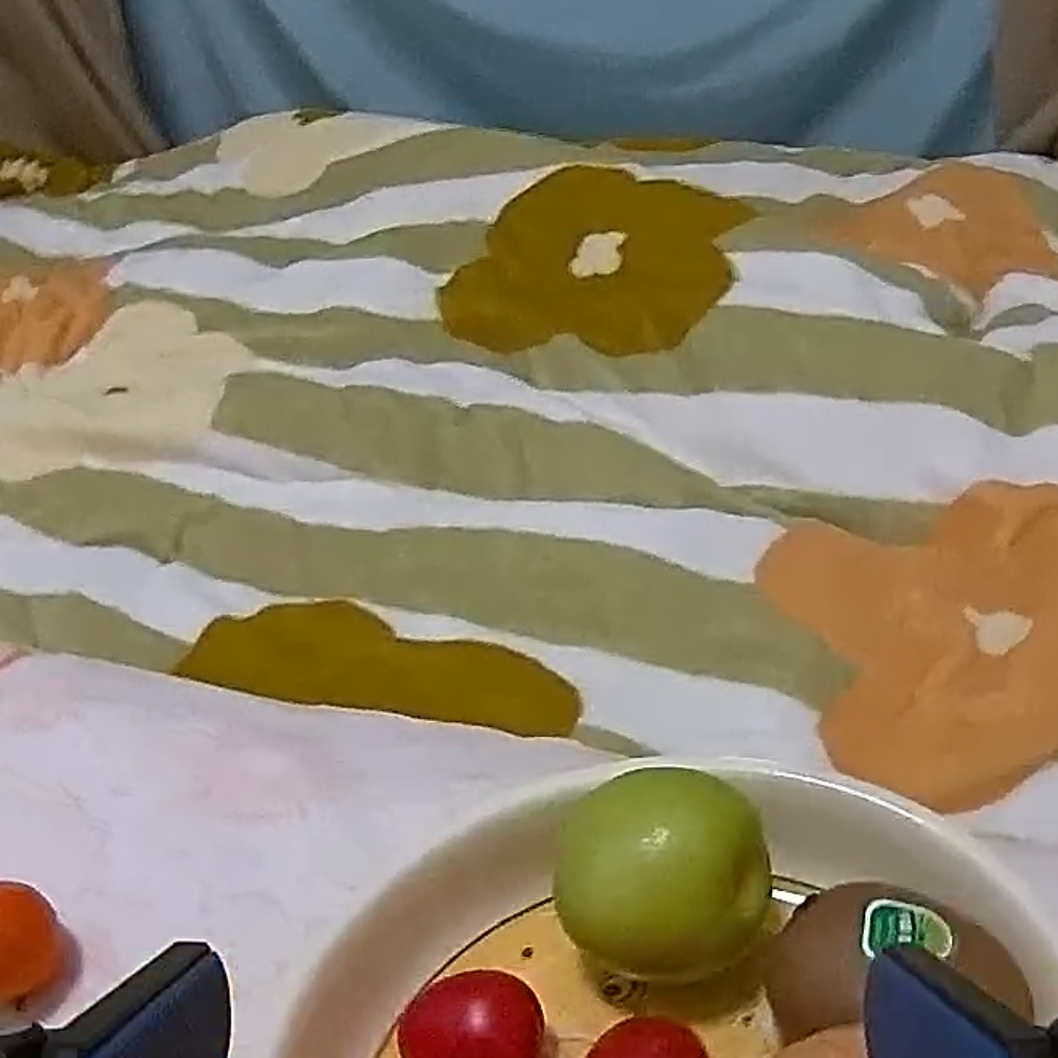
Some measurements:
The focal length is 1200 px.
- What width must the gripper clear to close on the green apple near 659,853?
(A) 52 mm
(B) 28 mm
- A
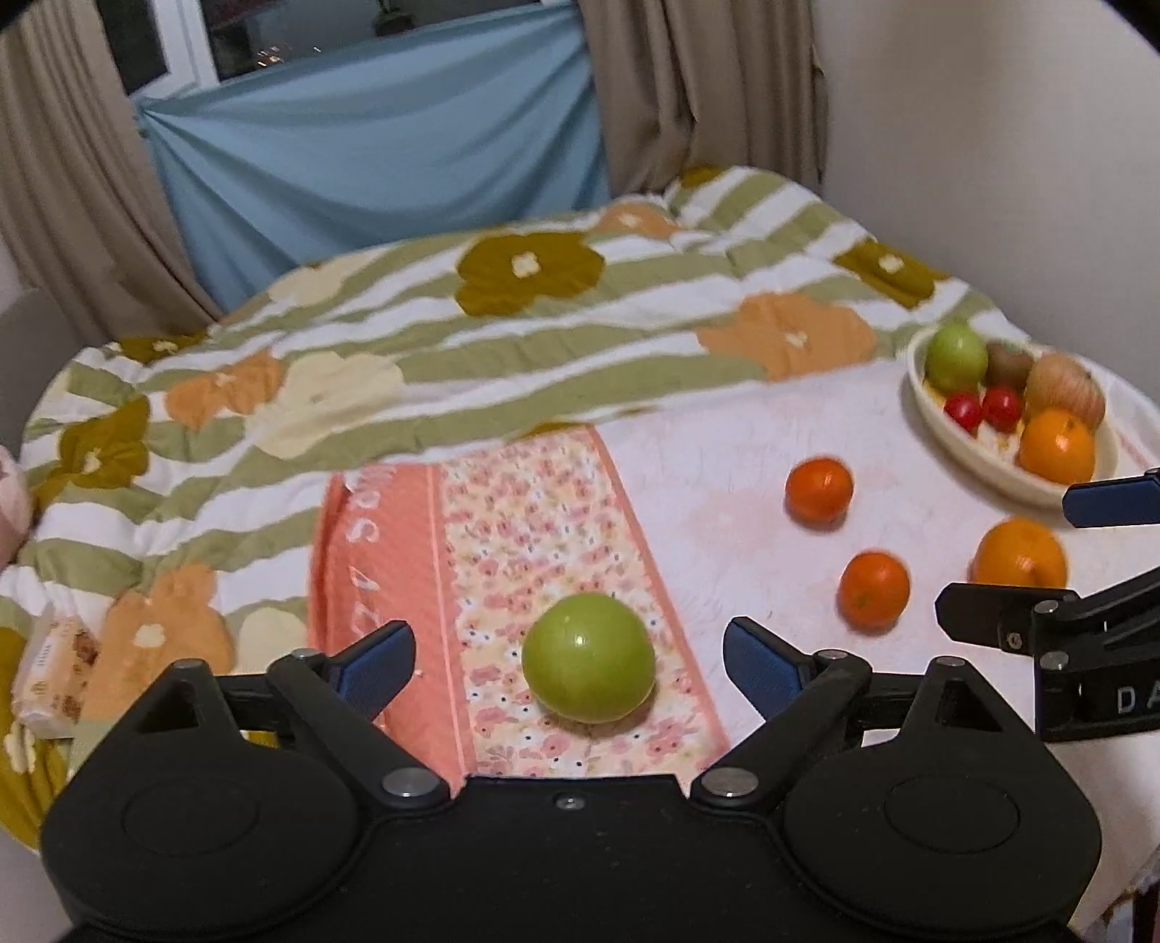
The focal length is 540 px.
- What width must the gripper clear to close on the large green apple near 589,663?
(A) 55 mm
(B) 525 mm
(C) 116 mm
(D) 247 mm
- A
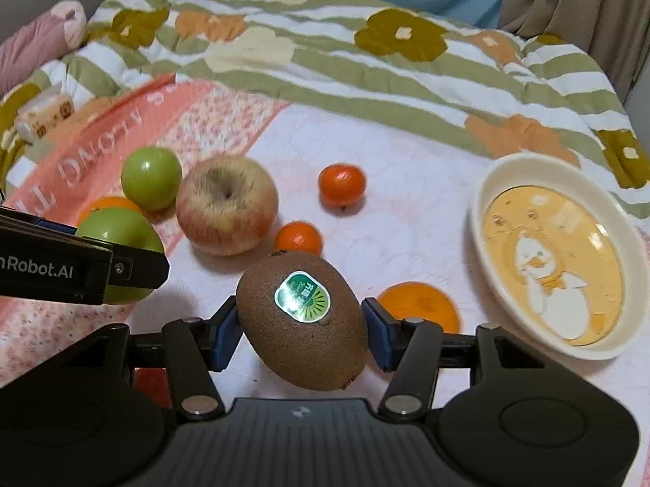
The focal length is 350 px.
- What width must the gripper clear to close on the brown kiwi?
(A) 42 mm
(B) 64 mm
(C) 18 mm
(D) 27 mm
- A
